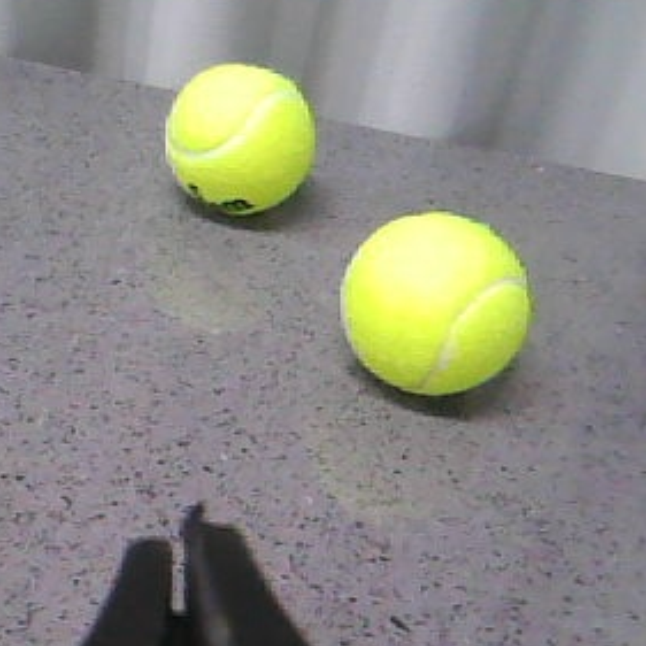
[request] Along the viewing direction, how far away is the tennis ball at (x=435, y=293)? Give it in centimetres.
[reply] 39.1 centimetres
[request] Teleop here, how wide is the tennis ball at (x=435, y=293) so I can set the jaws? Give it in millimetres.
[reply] 66 millimetres
